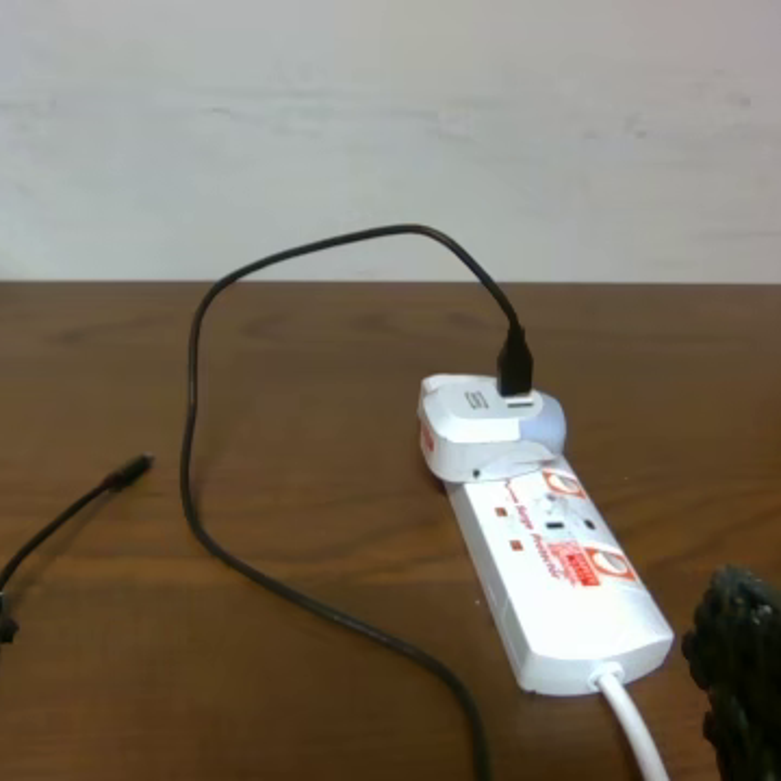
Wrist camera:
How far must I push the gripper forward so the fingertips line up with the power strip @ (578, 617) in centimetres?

14.1 cm.

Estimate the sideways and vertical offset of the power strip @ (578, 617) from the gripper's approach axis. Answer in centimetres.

9.7 cm to the right / 12.4 cm down.

